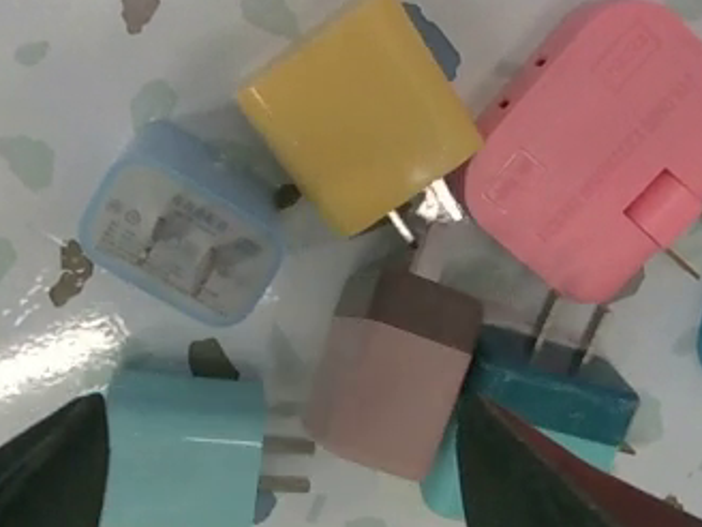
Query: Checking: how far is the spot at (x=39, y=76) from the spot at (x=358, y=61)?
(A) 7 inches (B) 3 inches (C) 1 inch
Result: (B)
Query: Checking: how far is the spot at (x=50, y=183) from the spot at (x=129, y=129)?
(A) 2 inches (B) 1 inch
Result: (B)
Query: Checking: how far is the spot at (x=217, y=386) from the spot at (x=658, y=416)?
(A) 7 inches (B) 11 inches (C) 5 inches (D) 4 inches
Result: (C)
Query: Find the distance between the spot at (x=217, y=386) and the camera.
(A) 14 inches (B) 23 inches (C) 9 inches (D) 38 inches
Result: (C)
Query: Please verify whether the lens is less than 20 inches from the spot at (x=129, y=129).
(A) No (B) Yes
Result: (B)
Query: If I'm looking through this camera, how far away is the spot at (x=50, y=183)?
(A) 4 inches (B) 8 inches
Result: (B)
